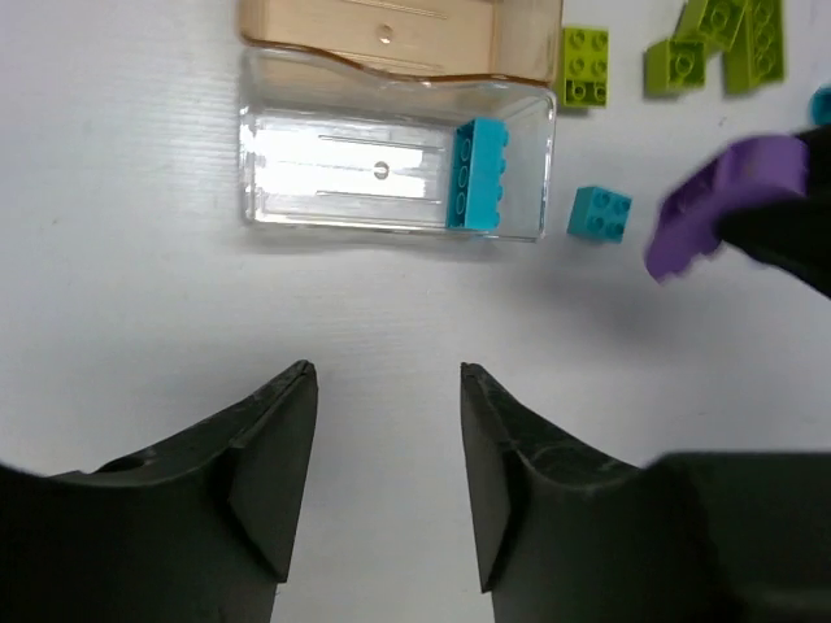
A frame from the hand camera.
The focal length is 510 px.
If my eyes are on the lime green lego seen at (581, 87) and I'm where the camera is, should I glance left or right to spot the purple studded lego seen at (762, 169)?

right

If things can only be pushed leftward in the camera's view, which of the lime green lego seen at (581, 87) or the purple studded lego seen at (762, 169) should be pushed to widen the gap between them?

the lime green lego

